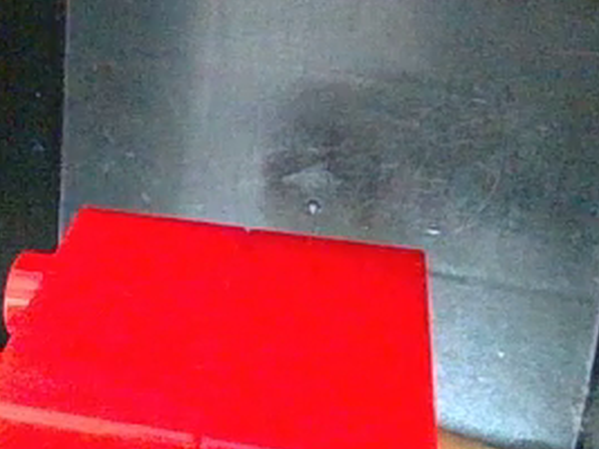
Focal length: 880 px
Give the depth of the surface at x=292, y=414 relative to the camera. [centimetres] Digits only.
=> 7.3
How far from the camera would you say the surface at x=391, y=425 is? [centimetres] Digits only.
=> 7.3
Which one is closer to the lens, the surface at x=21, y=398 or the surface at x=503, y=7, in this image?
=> surface at x=21, y=398
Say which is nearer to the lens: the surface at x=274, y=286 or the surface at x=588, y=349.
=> surface at x=274, y=286
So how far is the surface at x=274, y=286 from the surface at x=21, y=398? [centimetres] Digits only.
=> 2.7
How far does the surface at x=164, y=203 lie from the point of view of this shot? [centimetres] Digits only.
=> 16.2
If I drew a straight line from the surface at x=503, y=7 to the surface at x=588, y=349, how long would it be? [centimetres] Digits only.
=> 5.7
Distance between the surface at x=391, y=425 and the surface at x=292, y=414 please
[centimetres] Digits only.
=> 0.8
